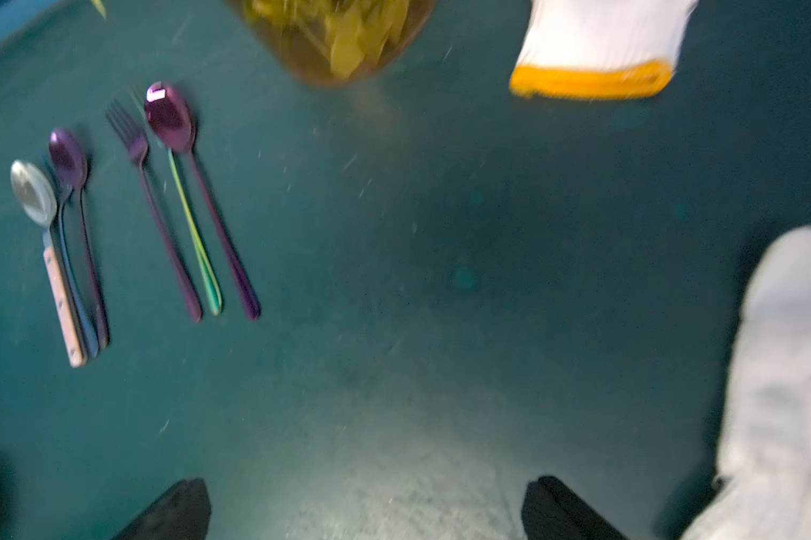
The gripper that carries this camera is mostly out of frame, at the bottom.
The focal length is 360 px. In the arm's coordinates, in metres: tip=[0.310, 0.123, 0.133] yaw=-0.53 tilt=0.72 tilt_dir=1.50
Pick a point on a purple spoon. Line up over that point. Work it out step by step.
Purple spoon: at (168, 118)
Where the gripper would land: (443, 441)
Error right in the image: about -0.219 m
Error up in the image: about 0.235 m
Image right, in the arm's axes = (cos(yaw), sin(yaw)) = (cos(-0.53), sin(-0.53)) = (0.863, -0.506)
Image up, in the arm's axes = (-sin(yaw), cos(yaw)) = (0.506, 0.863)
Move = error right * image right + error up * image up = -0.219 * (0.863, -0.506) + 0.235 * (0.506, 0.863) = (-0.070, 0.314) m
Goal = tip + move = (0.310, 0.123) + (-0.070, 0.314) = (0.240, 0.437) m
Length of the move = sqrt((-0.070)^2 + 0.314^2) = 0.322 m
Lined up to begin with (within 0.02 m)? 0.322 >= 0.02, so no
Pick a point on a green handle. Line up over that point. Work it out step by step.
Green handle: at (200, 251)
Where the gripper would land: (443, 441)
Error right in the image: about -0.189 m
Error up in the image: about 0.127 m
Image right, in the arm's axes = (cos(yaw), sin(yaw)) = (cos(-0.53), sin(-0.53)) = (0.863, -0.506)
Image up, in the arm's axes = (-sin(yaw), cos(yaw)) = (0.506, 0.863)
Move = error right * image right + error up * image up = -0.189 * (0.863, -0.506) + 0.127 * (0.506, 0.863) = (-0.099, 0.205) m
Goal = tip + move = (0.310, 0.123) + (-0.099, 0.205) = (0.211, 0.328) m
Length of the move = sqrt((-0.099)^2 + 0.205^2) = 0.228 m
Lined up to begin with (within 0.02 m)? 0.228 >= 0.02, so no
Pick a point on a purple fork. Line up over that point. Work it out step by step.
Purple fork: at (132, 140)
Where the gripper would land: (443, 441)
Error right in the image: about -0.281 m
Error up in the image: about 0.239 m
Image right, in the arm's axes = (cos(yaw), sin(yaw)) = (cos(-0.53), sin(-0.53)) = (0.863, -0.506)
Image up, in the arm's axes = (-sin(yaw), cos(yaw)) = (0.506, 0.863)
Move = error right * image right + error up * image up = -0.281 * (0.863, -0.506) + 0.239 * (0.506, 0.863) = (-0.122, 0.348) m
Goal = tip + move = (0.310, 0.123) + (-0.122, 0.348) = (0.188, 0.471) m
Length of the move = sqrt((-0.122)^2 + 0.348^2) = 0.369 m
Lined up to begin with (within 0.02 m)? 0.369 >= 0.02, so no
